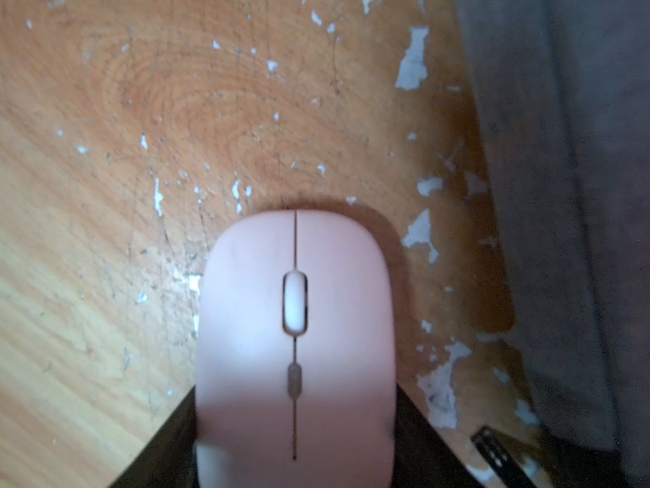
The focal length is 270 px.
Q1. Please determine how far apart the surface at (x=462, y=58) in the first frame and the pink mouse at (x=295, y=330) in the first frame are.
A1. Roughly 99 millimetres

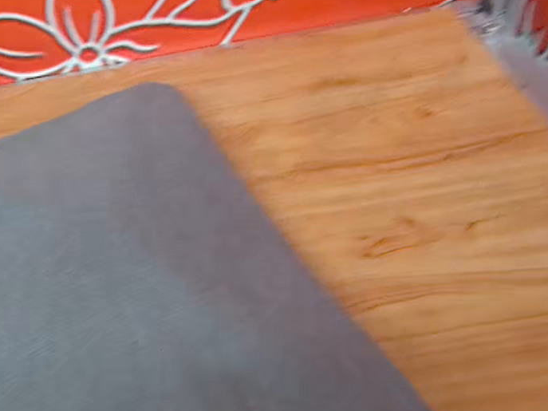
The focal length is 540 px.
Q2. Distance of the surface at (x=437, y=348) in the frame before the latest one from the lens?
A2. Roughly 103 millimetres

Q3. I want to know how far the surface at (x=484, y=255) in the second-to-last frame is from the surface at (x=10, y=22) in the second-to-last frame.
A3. Roughly 184 millimetres

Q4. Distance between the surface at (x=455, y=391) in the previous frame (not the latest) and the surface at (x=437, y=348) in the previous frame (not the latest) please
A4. Roughly 16 millimetres

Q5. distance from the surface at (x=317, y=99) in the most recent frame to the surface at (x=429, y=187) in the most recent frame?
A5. Roughly 141 millimetres

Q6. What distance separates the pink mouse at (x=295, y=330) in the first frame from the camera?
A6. Roughly 74 millimetres

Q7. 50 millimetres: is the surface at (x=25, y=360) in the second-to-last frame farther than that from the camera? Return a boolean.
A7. True

